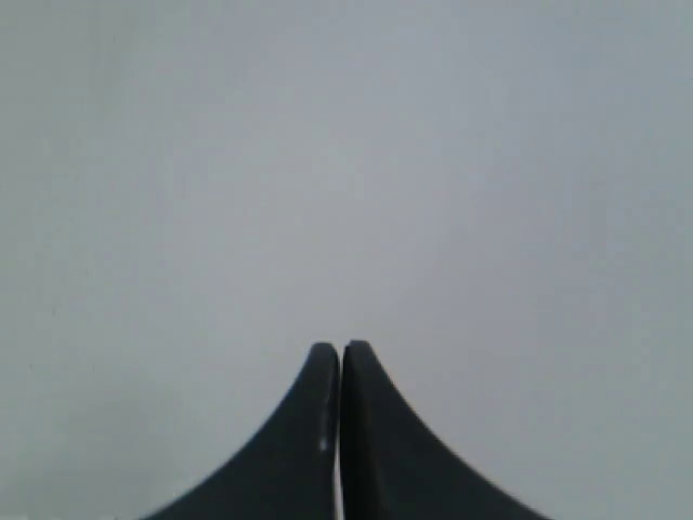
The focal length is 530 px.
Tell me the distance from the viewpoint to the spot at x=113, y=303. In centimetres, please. 69.3 cm.
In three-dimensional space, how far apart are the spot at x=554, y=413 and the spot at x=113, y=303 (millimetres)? 573 mm.
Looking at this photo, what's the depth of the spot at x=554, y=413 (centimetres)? 66.1 cm.
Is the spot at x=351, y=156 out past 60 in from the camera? No.
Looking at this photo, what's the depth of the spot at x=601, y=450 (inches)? 25.8 in.
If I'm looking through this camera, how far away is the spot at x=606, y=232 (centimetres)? 67.9 cm.
